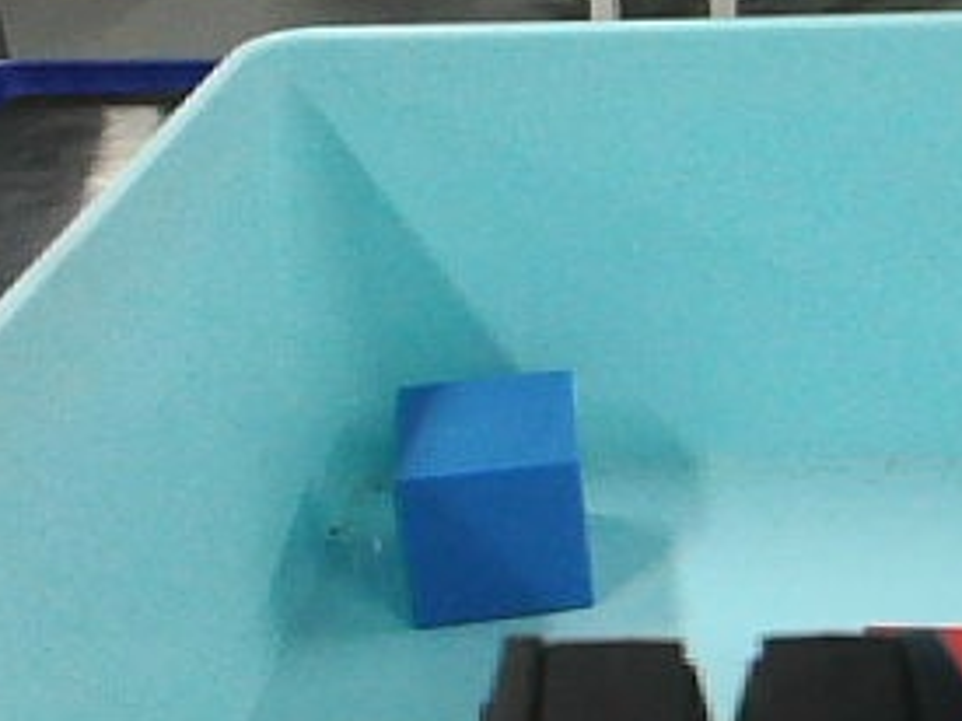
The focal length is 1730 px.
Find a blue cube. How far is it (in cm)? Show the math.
Pixel: (487, 495)
Edge pixels: (477, 380), (501, 617)
Span in the image = √((501 − 477)² + (617 − 380)²) = 238 px
Actual span ≈ 4.6 cm
Depth = focal length × actual span / span in the image = 1730 × 4.6 / 238 = 33.4 cm
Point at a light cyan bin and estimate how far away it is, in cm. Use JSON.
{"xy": [15, 554], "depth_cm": 23.8}
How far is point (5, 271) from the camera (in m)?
0.480
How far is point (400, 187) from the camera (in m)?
0.356
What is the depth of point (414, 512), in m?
0.317
